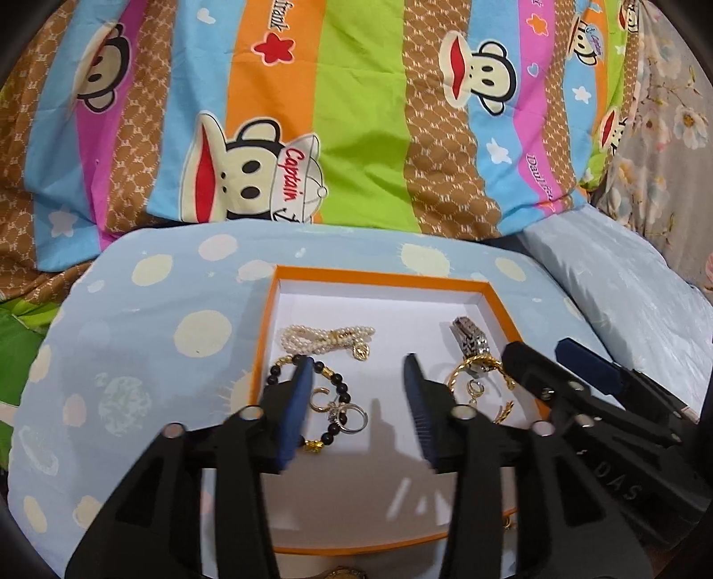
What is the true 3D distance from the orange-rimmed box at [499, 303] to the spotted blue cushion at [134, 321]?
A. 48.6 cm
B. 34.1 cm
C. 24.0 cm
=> B.
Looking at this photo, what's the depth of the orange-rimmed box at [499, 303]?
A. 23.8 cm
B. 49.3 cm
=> A.
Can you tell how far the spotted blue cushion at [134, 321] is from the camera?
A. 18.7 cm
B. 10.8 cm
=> A.
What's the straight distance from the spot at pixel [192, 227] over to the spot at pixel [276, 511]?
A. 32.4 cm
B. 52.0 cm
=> A.
